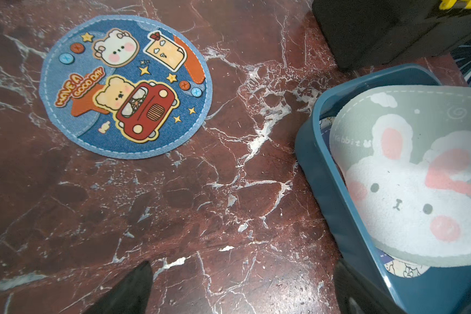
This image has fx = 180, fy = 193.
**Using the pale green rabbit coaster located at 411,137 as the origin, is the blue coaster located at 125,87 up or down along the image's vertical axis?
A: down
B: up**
B

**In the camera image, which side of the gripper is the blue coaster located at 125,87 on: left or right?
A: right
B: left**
B

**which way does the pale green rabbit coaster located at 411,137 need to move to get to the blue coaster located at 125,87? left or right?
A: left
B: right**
A

